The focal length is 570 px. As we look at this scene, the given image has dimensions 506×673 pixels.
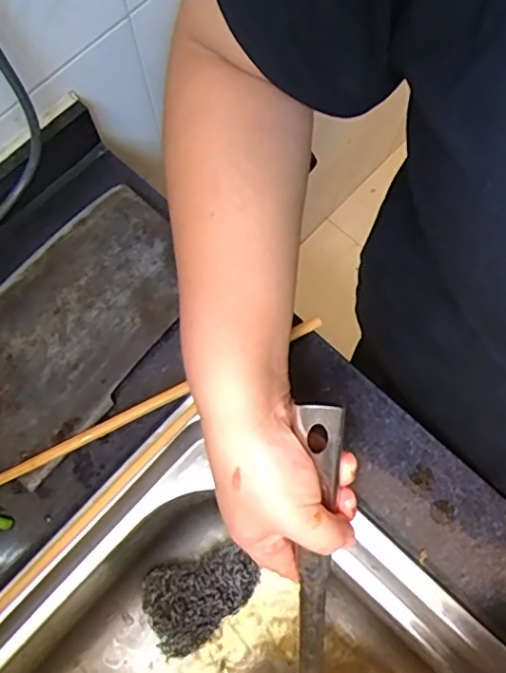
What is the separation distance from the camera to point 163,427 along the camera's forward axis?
37.0 centimetres

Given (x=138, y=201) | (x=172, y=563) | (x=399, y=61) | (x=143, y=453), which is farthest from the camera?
(x=172, y=563)

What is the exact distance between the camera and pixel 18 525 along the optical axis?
1.210 feet

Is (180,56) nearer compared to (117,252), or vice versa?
(180,56)

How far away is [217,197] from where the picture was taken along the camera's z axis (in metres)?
0.291

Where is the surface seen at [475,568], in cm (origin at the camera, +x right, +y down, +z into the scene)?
(13.5, 14.1, 36.1)

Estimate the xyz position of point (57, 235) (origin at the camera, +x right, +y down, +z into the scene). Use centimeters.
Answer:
(-14.1, -7.3, 40.3)

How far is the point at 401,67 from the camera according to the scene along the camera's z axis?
217 mm

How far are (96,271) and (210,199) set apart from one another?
0.460 ft

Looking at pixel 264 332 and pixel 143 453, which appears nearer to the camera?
pixel 264 332

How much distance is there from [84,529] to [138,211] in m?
0.216

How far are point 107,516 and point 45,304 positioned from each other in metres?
0.148

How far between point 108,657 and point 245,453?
0.335 metres

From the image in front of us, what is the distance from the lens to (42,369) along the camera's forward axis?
38.5 cm

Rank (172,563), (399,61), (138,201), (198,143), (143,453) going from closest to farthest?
(399,61)
(198,143)
(143,453)
(138,201)
(172,563)

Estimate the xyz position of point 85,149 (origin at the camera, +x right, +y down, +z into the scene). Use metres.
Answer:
(-0.129, -0.143, 0.424)

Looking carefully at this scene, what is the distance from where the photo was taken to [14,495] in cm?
37.0

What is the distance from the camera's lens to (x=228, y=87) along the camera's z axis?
295 mm

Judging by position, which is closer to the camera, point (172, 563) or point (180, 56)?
point (180, 56)

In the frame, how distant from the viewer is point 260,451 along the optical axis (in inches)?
10.95

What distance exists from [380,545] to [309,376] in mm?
112

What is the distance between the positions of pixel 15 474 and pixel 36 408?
0.043 m

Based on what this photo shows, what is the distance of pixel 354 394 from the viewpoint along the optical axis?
15.24 inches
